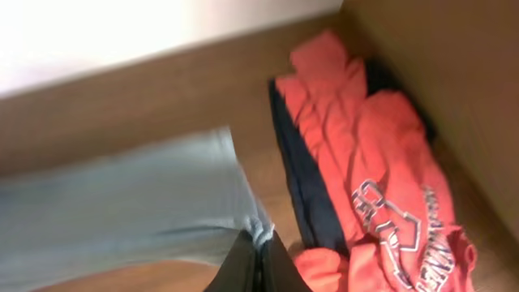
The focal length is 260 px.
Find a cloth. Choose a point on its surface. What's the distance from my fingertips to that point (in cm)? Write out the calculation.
Where the fingertips would meet: at (256, 241), depth ≈ 9.5 cm
Cloth: at (156, 203), depth ≈ 46.7 cm
Forward = object depth - fingertip depth = 46.7 - 9.5 = 37.2 cm
Right of the fingertips ≈ -18.0 cm
Down from the fingertips ≈ 6.8 cm
Distance = √(forward² + right² + down²) = √(37.2² + (-18.0)² + 6.8²) = 41.9 cm
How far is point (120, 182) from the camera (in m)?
0.488
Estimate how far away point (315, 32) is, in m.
0.660
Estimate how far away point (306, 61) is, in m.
0.612
